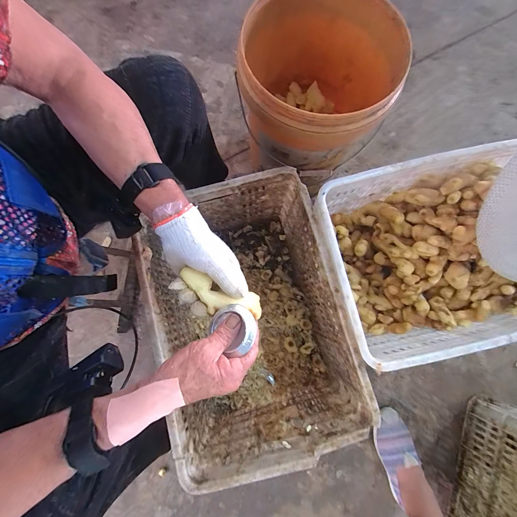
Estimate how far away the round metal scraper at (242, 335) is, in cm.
30.5
